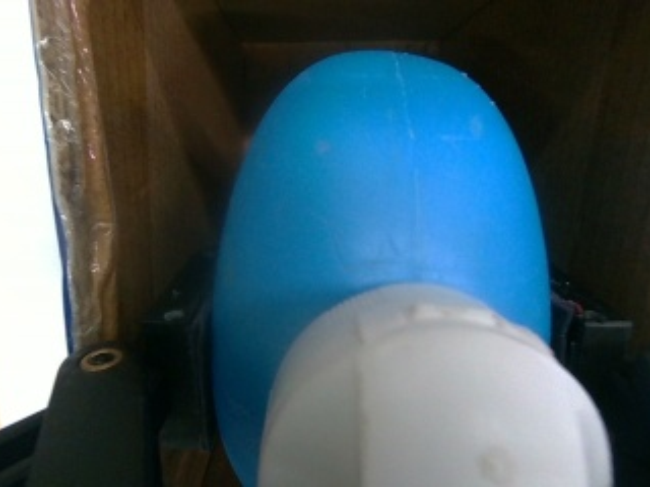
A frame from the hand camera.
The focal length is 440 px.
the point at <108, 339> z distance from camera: 7.0 centimetres.
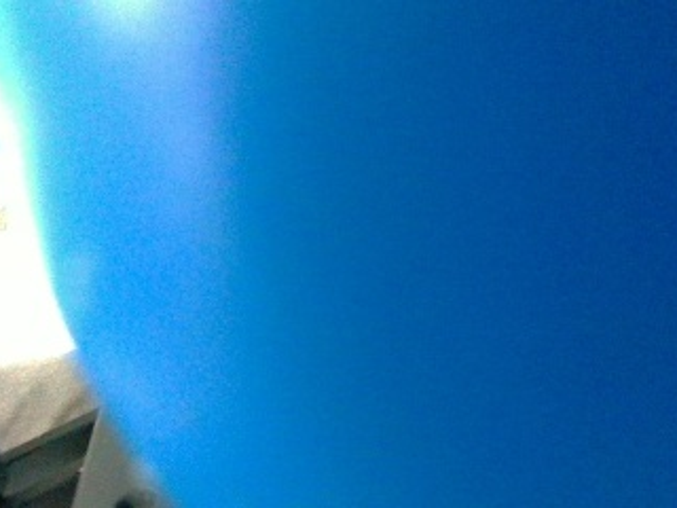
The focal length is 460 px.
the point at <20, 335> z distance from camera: 105.5 centimetres.
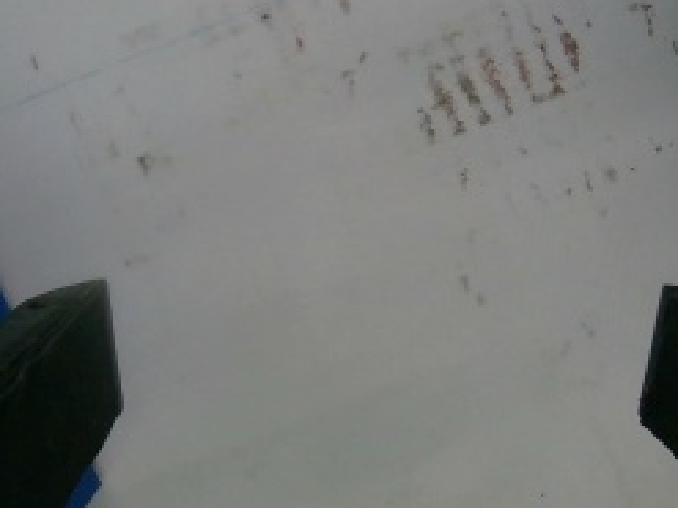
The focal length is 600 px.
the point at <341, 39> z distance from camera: 24.2 centimetres.
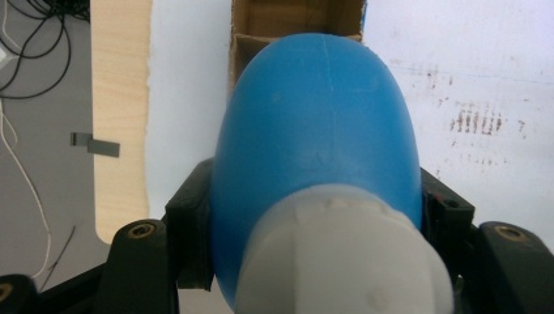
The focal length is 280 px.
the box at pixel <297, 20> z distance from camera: 36.3 centimetres.
